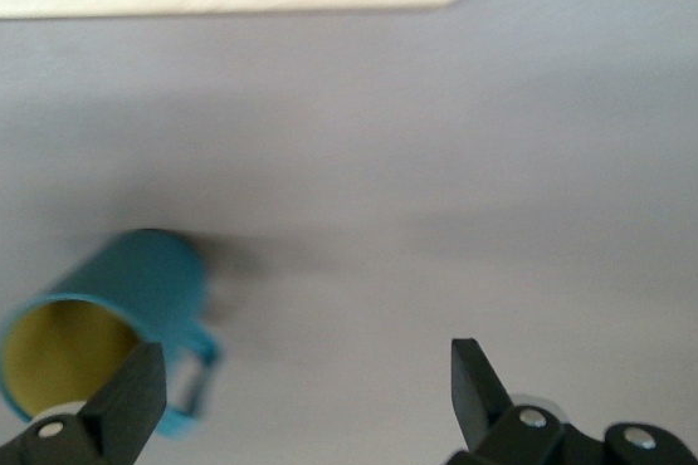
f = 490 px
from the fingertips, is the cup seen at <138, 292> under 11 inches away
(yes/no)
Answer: Yes
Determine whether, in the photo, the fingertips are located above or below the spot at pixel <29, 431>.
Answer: Above
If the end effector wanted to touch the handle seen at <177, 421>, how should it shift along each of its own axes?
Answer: Left 3.1 inches, down 3.6 inches and forward 3.8 inches
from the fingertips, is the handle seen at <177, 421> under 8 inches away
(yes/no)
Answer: Yes
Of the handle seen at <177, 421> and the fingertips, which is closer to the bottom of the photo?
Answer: The handle seen at <177, 421>
